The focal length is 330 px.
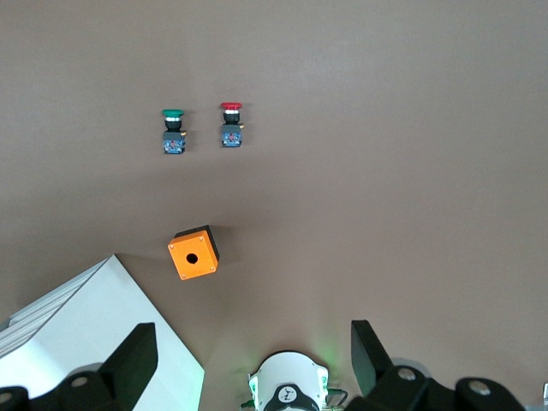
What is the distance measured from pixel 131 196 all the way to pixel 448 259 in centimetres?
67.9

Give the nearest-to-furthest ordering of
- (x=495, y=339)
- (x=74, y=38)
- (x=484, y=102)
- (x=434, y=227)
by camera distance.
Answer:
(x=74, y=38) → (x=484, y=102) → (x=434, y=227) → (x=495, y=339)

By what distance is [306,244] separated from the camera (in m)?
0.699

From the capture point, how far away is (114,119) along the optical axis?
0.615 m

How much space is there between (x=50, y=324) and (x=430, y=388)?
519 mm

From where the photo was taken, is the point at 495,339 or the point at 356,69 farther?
the point at 495,339

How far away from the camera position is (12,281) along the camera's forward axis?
0.702m

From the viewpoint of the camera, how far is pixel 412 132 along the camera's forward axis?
0.635 meters

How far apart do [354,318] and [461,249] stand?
28.0 cm

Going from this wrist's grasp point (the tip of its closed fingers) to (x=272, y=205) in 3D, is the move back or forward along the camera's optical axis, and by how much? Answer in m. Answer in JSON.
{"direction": "forward", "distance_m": 0.508}

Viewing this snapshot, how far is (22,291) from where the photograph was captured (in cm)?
71.1

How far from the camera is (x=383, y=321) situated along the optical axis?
0.760 metres

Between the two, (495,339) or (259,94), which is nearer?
(259,94)

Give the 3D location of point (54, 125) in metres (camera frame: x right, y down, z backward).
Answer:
(-0.415, -0.153, -0.614)

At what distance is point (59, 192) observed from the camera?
65.1 cm

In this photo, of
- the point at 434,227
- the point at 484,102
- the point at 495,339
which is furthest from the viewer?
the point at 495,339

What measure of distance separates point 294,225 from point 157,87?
1.219 feet

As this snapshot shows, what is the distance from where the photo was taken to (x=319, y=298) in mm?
738

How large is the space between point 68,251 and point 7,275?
0.146 metres

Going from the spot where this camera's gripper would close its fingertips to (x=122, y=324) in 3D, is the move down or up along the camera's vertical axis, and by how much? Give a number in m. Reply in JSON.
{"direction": "down", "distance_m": 0.155}

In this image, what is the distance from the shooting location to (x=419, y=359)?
79.5 centimetres

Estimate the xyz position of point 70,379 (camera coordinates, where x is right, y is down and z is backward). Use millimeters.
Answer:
(-65, 55, -104)

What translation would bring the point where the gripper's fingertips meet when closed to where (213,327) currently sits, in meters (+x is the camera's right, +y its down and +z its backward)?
(-0.131, 0.215, -0.589)

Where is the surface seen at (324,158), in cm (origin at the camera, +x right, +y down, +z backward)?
(9.5, -9.4, -64.6)

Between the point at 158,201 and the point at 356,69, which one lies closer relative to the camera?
the point at 356,69

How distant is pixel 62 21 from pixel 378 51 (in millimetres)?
552

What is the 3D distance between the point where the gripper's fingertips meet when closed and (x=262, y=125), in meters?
0.509
